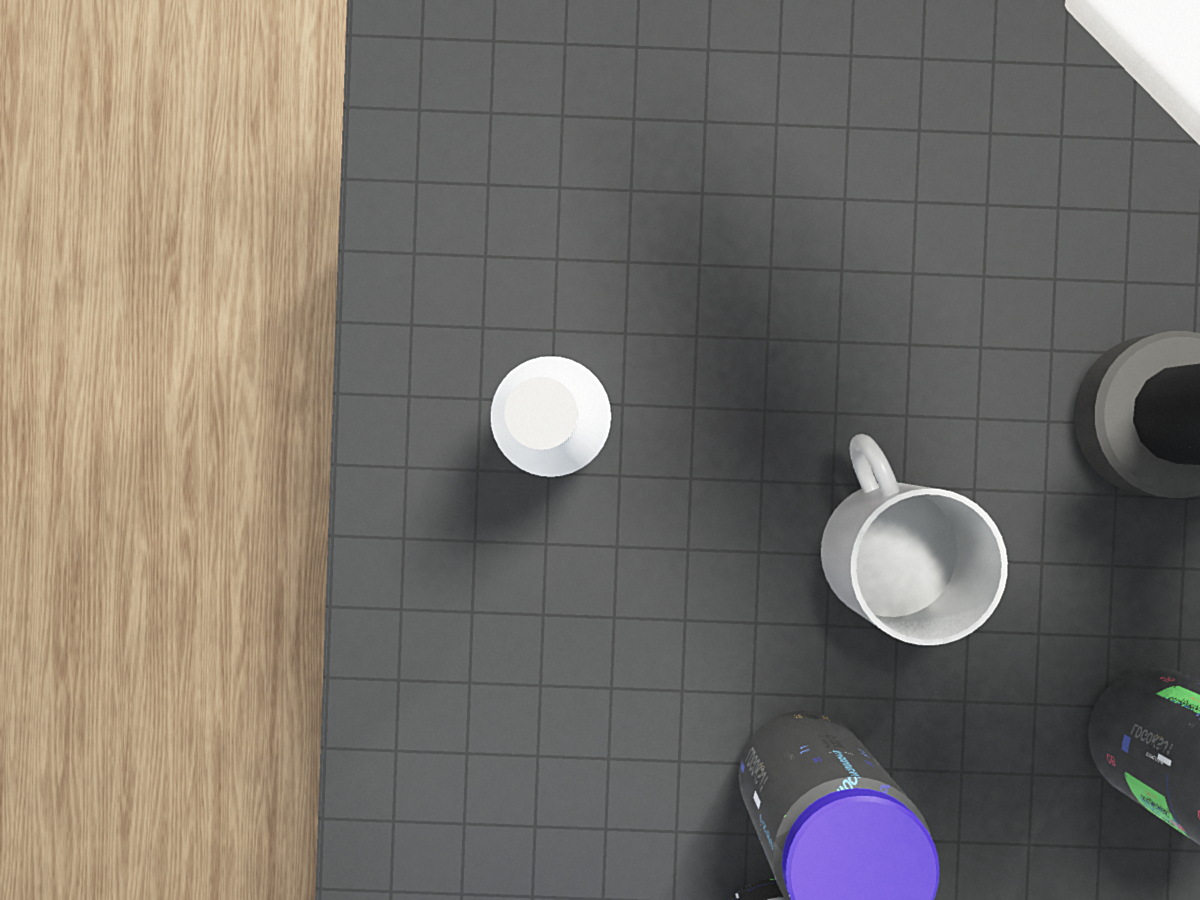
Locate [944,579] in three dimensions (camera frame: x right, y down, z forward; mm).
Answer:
(218, 82, 657)

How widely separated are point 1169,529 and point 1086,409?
0.331 ft

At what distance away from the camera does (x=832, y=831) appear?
0.51 meters

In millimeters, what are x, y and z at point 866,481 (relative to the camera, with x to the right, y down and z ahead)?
(163, 19, 636)

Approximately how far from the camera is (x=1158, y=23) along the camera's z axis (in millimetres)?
256

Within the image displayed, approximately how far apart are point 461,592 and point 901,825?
0.29m

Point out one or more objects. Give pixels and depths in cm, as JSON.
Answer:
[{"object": "jar", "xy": [833, 815], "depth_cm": 50.9}]

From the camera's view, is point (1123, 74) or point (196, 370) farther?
point (196, 370)

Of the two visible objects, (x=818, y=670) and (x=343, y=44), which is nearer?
(x=818, y=670)

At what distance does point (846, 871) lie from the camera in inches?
20.04

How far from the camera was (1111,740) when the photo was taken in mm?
628

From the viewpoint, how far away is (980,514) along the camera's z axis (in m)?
0.58

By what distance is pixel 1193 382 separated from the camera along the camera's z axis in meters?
0.57

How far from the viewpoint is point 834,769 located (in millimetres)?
542

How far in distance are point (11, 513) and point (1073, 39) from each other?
1.49 metres

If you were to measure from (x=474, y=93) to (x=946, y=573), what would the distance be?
0.42 metres

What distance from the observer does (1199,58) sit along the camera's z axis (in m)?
0.25

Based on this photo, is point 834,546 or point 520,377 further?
point 834,546
